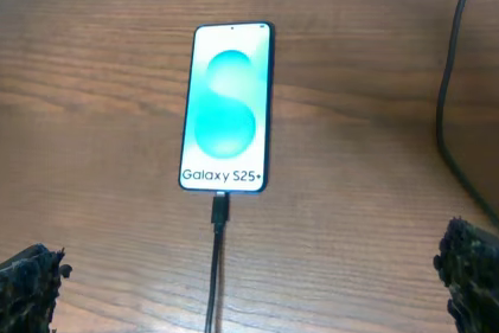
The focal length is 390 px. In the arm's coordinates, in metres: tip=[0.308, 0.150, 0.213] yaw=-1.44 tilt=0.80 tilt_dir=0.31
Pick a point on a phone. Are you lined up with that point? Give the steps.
Phone: at (228, 116)
Where the gripper would land if it went straight down: (287, 272)
Error right in the image ~ -0.046 m
Error up in the image ~ 0.129 m
Image right, in the arm's axes = (cos(yaw), sin(yaw)) = (cos(-1.44), sin(-1.44)) = (0.130, -0.991)
Image up, in the arm's axes = (-sin(yaw), cos(yaw)) = (0.991, 0.130)
Move = error right * image right + error up * image up = -0.046 * (0.130, -0.991) + 0.129 * (0.991, 0.130) = (0.122, 0.062) m
New position = tip + move = (0.308, 0.150) + (0.122, 0.062) = (0.430, 0.212) m
Length of the move = sqrt(0.122**2 + 0.062**2) = 0.137 m
Lined up (within 0.02 m)? 0.137 >= 0.02, so no
